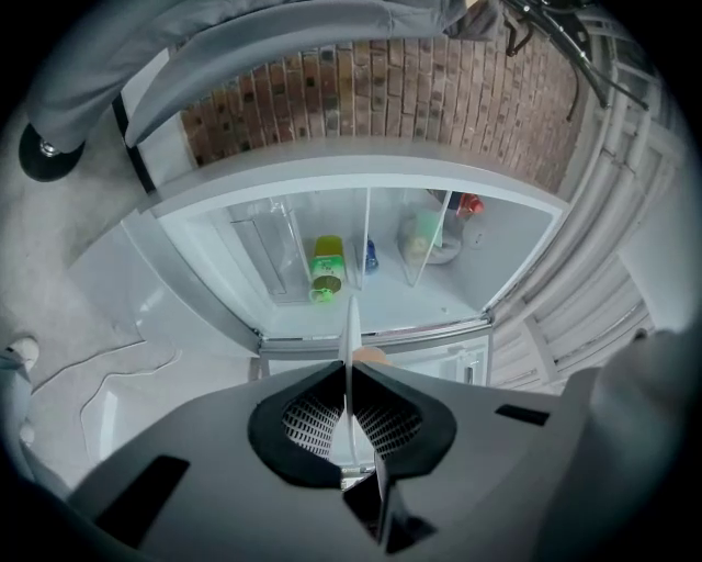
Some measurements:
**Please give distance of the green bottle near (327, 268) from point (273, 352). A rough figure will do.**
31cm.

**Can you estimate how far point (327, 250) is from point (325, 227)? A rough figure will do.**
16cm.

**Estimate how far from the lens point (370, 278) is. A rough figure will do.**
63cm.

**please estimate depth for the green bottle near (327, 268)
A rough figure will do.**
52cm.

**How far off is point (440, 268) from whoever took this picture? A rough figure will do.**
65cm.

**Which is nearer in depth, point (327, 250) or point (341, 223)?**
Point (327, 250).

